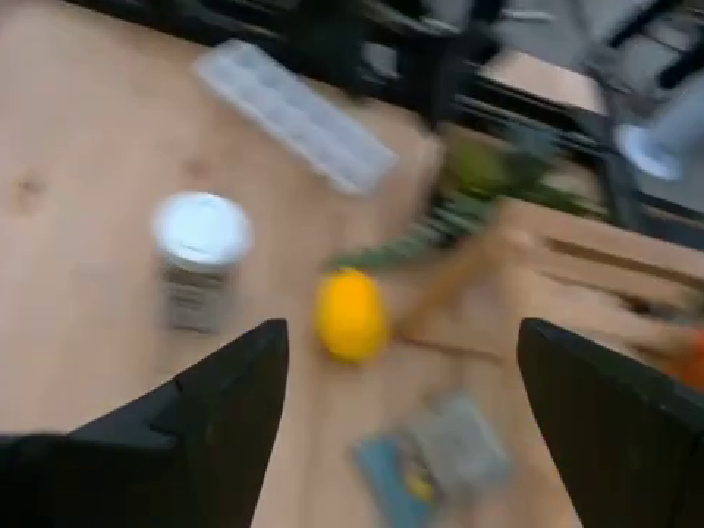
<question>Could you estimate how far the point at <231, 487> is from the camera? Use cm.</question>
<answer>7.6</answer>
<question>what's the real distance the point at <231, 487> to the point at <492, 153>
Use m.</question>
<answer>0.364</answer>
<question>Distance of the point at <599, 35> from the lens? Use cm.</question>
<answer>251.7</answer>
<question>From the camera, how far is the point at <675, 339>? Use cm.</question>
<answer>22.9</answer>
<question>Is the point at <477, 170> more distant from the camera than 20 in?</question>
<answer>No.</answer>
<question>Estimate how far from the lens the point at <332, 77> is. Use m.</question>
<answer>0.480</answer>
